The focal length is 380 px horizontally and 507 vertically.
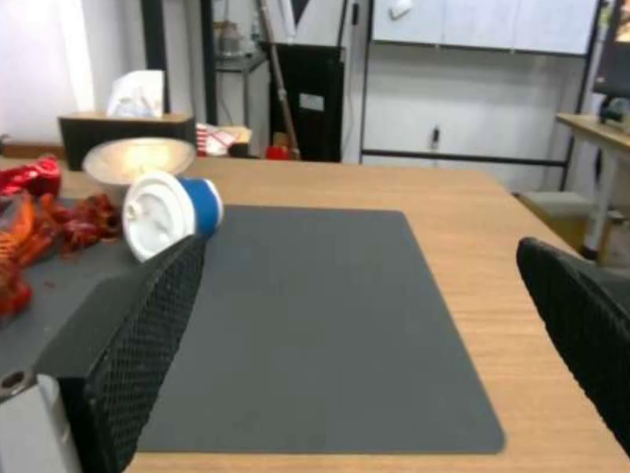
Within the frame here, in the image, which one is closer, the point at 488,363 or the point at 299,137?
the point at 488,363

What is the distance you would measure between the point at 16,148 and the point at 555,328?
0.986m

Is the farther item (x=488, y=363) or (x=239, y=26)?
(x=239, y=26)

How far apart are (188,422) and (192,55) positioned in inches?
53.61

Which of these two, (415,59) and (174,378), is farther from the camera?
(415,59)

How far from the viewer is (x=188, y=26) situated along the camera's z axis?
1405mm

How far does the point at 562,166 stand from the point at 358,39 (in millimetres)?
1675

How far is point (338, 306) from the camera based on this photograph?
1.325 ft

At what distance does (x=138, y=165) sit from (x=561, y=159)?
10.935ft

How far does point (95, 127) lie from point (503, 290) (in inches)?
28.07

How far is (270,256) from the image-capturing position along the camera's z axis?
1.605 feet

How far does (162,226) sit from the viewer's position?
1.429ft

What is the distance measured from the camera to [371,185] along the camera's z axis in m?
0.723

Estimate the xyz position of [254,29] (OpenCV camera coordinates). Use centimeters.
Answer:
(-42.1, -107.9, 264.2)

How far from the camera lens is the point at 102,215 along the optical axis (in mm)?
511

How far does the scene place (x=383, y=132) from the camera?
116.63 inches

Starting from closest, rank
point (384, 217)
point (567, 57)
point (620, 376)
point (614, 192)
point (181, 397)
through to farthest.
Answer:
point (620, 376), point (181, 397), point (384, 217), point (614, 192), point (567, 57)

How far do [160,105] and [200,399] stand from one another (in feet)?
1.887

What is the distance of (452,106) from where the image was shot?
2.897 m

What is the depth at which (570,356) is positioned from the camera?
0.095m

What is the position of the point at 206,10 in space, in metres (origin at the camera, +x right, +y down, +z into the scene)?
(-0.378, -0.591, 1.328)

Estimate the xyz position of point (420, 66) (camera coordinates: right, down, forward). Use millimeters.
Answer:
(793, -950, 2809)

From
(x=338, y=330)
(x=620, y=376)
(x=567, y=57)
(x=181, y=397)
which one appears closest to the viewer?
(x=620, y=376)
